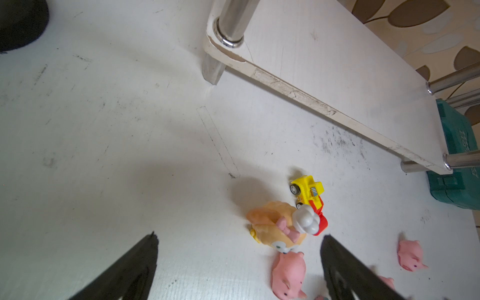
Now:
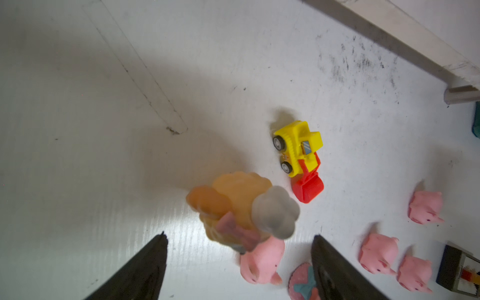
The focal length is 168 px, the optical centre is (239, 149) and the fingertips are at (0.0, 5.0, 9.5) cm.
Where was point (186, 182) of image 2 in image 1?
[238, 209]
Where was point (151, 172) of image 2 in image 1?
[218, 200]
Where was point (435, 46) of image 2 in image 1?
[377, 136]
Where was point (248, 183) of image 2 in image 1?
[285, 205]
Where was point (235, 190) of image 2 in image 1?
[280, 208]
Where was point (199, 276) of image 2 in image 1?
[242, 291]
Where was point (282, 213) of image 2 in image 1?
[311, 219]
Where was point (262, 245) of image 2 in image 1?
[290, 263]
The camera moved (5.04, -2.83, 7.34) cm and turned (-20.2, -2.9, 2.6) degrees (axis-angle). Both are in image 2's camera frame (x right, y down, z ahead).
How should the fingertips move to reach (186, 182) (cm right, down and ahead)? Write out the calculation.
Match in image 1: (238, 209)
Lens distortion: small
With the camera's turn undone = (238, 209) rotated by (20.2, 2.9, -2.6) degrees = (248, 147)
Parallax in x = 248 − 186 = 62 px
Pixels from centre = 248 − 239 = 9 px
Depth = (focal length × move right − pixels from centre × move ahead) ÷ parallax = (168 × 5.04 − 9 × 7.34) ÷ 62 = (846.72 − 66.06) ÷ 62 = 780.66 ÷ 62 = 12.6 cm
Right of the camera ≈ -4.0 cm
Down from the camera ≈ 2.3 cm
From the fingertips = (right, down, depth) − fingertips = (-4.0, 2.3, 12.6) − (0.0, 5.0, 9.5) = (-4.0, -2.7, 3.1) cm
Between the fingers? no
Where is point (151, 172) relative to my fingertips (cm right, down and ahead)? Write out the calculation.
Match in image 1: (218, 200)
Lens distortion: small
With the camera's turn undone = (218, 200) rotated by (20.2, 2.9, -2.6) degrees = (228, 140)
Parallax in x = 228 − 151 = 77 px
Pixels from centre = 228 − 239 = -11 px
Depth = (focal length × move right − pixels from centre × move ahead) ÷ parallax = (168 × 5.04 − (-11) × 7.34) ÷ 77 = (846.72 − (-80.74)) ÷ 77 = 927.46 ÷ 77 = 12.0 cm
Right of the camera = (x − centre x) × depth ÷ focal length = (151 − 239) × 12.0 ÷ 168 = -6.3 cm
Down from the camera = (y − centre y) × depth ÷ focal length = (172 − 149) × 12.0 ÷ 168 = 1.6 cm
From the fingertips = (right, down, depth) − fingertips = (-6.3, 1.6, 12.0) − (0.0, 5.0, 9.5) = (-6.3, -3.4, 2.5) cm
Between the fingers? no
